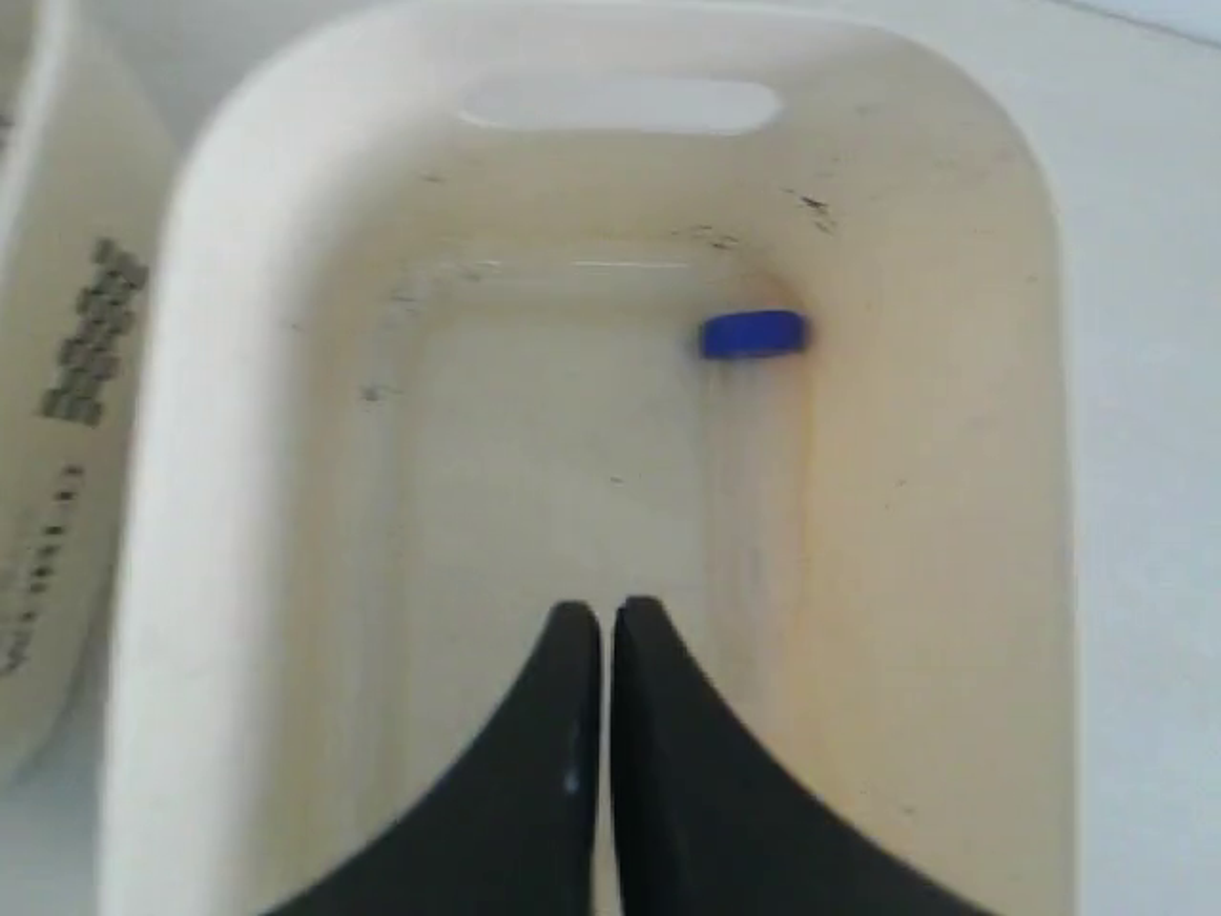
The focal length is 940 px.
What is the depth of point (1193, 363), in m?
0.35
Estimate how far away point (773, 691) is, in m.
0.32
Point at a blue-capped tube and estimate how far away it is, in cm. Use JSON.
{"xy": [754, 334], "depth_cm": 30.7}
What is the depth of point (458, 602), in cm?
31.2
